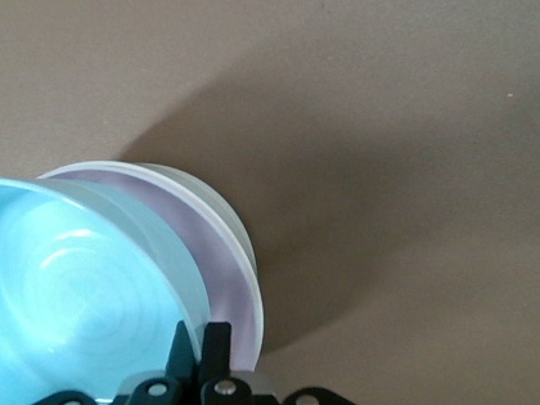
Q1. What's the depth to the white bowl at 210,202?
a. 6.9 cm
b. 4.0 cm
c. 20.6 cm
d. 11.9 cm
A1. c

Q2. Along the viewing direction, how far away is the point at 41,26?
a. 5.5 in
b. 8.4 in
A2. b

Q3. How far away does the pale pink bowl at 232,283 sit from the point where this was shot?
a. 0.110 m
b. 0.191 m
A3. b

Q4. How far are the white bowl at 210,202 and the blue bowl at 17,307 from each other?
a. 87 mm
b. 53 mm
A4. a

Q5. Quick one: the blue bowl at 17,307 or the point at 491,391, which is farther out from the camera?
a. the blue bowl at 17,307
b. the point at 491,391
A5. b

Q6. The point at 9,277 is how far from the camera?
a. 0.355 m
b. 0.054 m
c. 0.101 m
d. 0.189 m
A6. d

